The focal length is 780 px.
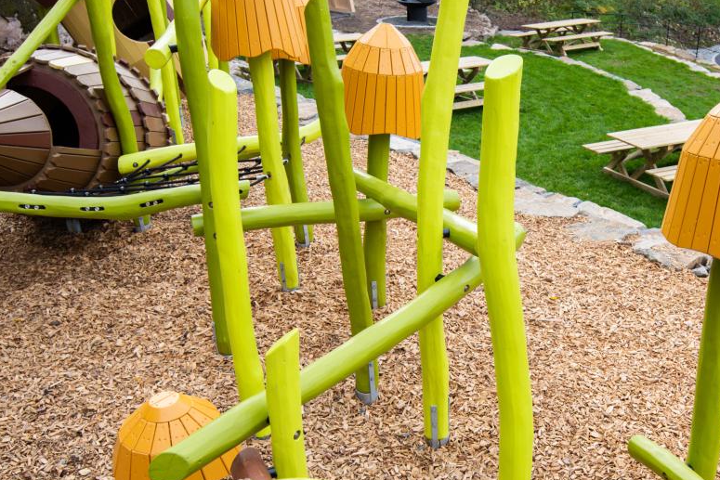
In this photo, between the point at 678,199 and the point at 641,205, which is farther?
the point at 641,205

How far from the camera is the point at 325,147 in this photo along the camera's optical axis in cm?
362

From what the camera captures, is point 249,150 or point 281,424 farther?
point 249,150

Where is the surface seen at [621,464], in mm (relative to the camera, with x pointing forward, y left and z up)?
(3593, -1276, -1096)

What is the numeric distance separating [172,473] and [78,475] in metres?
1.95

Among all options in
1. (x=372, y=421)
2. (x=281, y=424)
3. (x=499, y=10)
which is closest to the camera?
(x=281, y=424)

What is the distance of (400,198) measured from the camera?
370 cm

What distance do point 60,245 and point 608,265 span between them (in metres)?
4.11

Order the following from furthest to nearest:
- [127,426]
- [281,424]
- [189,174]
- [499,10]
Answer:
[499,10]
[189,174]
[127,426]
[281,424]

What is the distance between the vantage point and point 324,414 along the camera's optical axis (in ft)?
13.5

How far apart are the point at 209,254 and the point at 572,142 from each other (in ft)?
19.9

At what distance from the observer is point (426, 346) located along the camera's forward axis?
3.53 metres

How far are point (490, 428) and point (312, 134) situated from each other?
89.6 inches

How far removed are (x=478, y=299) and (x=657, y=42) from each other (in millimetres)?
18354

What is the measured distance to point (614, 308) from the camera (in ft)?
17.0

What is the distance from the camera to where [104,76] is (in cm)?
521

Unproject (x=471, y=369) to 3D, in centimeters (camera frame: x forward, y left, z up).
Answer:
(448, -67, -77)

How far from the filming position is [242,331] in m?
3.20

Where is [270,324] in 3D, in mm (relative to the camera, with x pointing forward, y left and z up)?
(4947, 533, -546)

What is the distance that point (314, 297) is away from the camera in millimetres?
5275

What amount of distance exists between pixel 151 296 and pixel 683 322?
139 inches

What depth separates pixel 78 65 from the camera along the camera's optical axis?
5.43 meters
